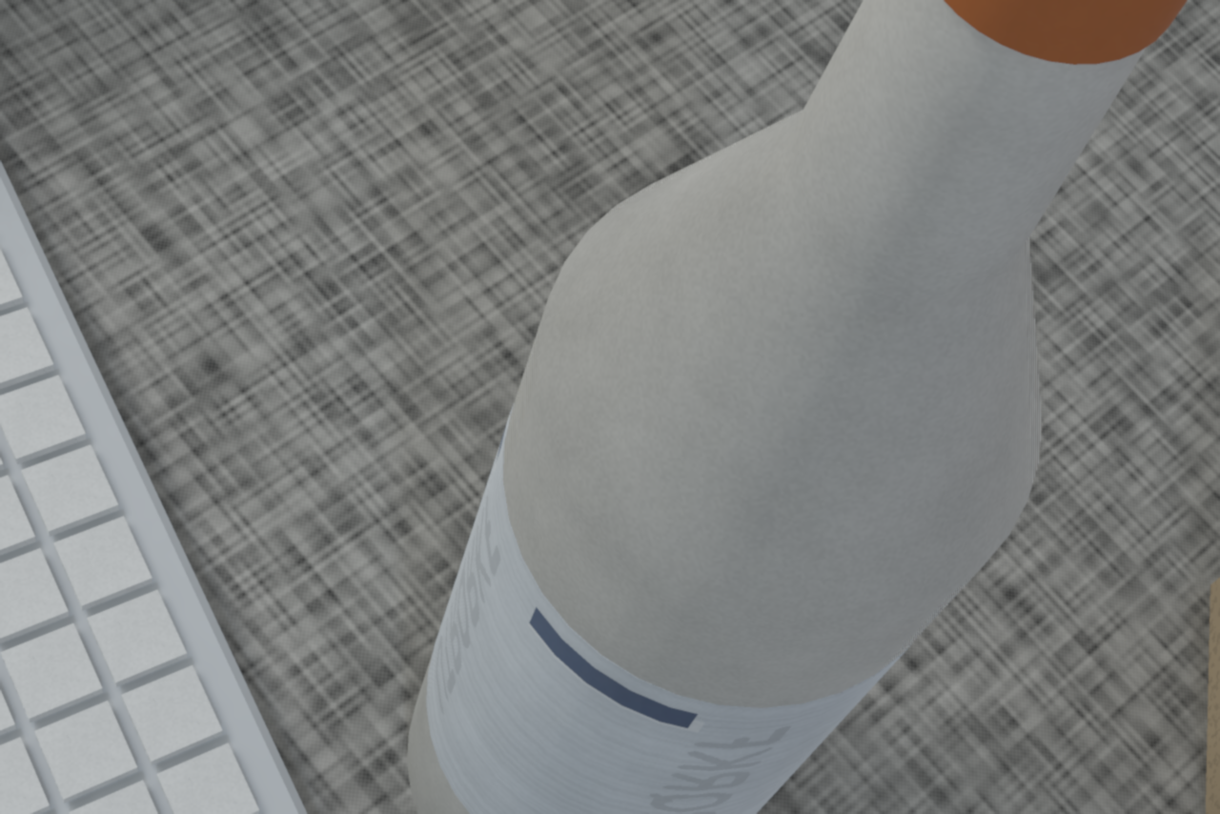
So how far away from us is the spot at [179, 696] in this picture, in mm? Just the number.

430

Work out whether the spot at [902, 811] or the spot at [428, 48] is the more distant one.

spot at [428, 48]

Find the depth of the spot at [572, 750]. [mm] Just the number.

346

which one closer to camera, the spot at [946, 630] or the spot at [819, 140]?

spot at [819, 140]

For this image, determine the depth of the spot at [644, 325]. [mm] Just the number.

268

